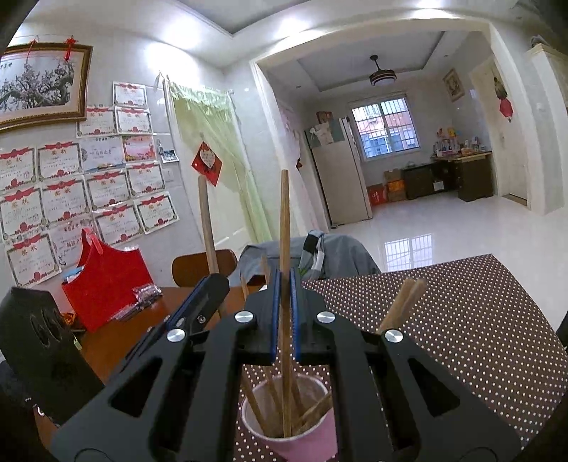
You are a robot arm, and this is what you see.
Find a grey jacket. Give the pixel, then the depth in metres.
337,252, 0.64 m
